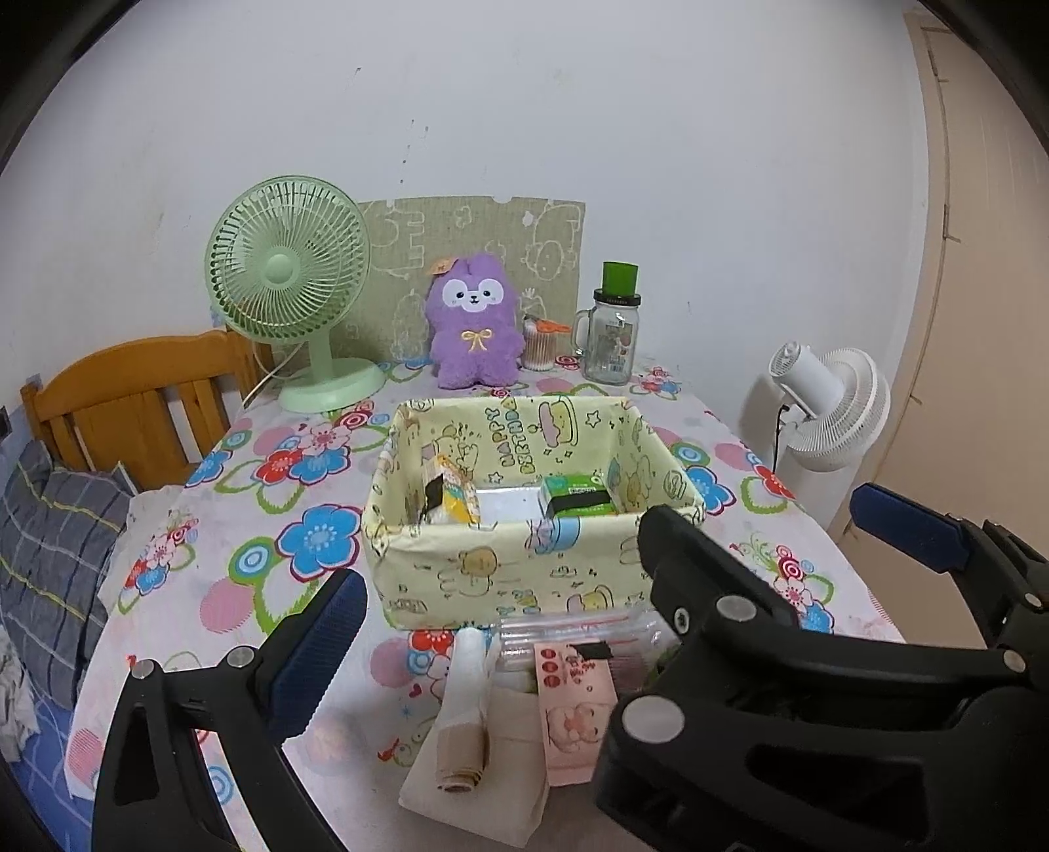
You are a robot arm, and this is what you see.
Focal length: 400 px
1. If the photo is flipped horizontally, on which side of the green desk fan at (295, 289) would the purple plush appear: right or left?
Left.
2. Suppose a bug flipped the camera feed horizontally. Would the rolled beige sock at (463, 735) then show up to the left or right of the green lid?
Right.
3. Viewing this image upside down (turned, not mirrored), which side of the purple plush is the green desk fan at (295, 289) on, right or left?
Right.
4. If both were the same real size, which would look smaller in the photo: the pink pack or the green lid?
The green lid.
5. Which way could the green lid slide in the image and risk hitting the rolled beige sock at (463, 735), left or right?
Left.
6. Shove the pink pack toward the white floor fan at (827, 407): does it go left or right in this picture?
Right.
